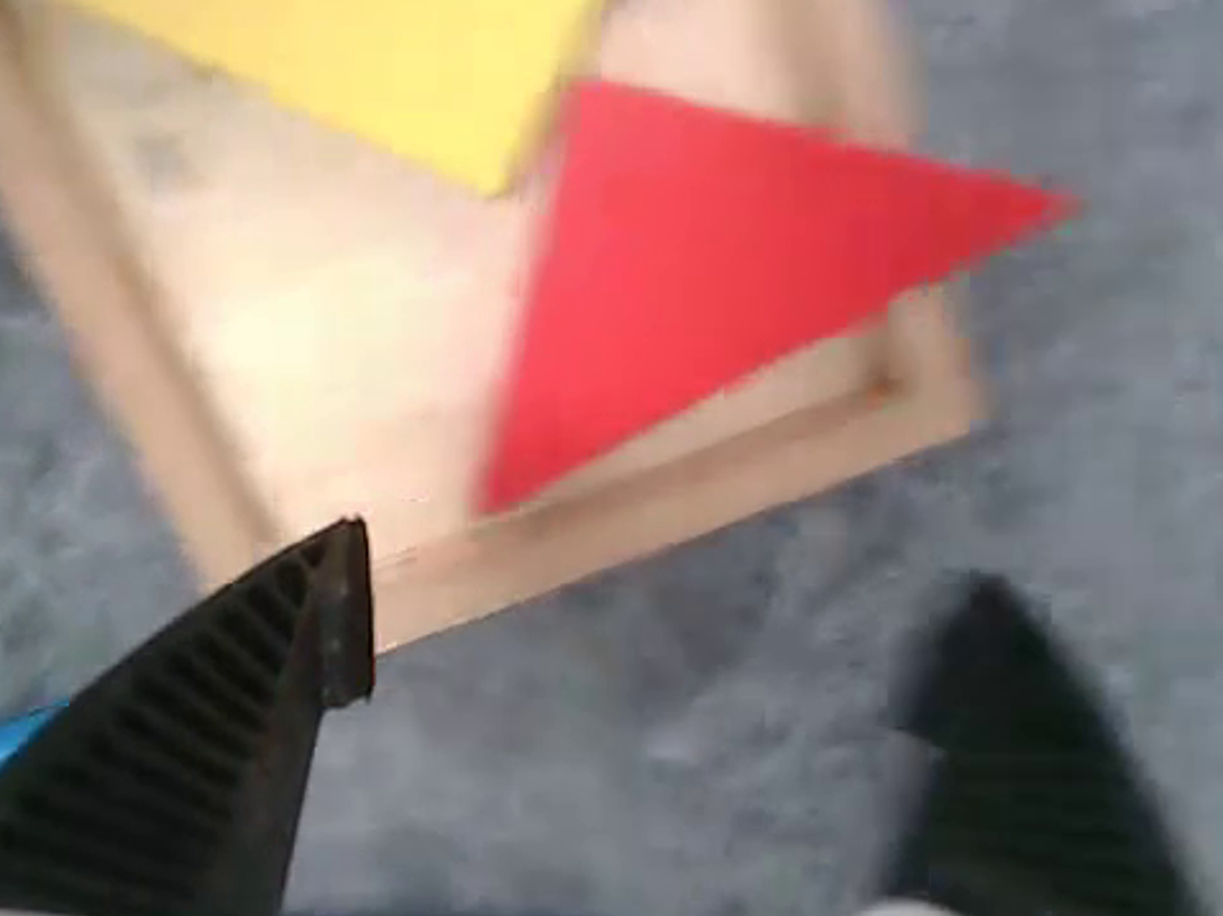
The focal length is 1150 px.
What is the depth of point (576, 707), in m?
0.202
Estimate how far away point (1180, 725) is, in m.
0.221
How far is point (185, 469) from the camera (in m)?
0.172
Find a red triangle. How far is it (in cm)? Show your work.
Location: (720, 264)
Edge pixels: (634, 90), (775, 359)
Span in the image = √((775 − 634)² + (359 − 90)²) = 304 px
Actual span ≈ 4.7 cm
Depth = focal length × actual span ÷ span in the image = 1150 × 4.7 ÷ 304 = 17.8 cm
